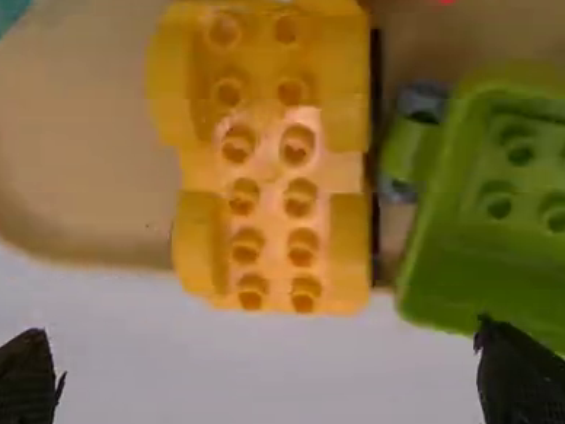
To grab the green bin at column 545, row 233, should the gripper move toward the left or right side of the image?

right

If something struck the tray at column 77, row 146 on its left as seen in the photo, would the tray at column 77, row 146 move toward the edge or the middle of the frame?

the middle

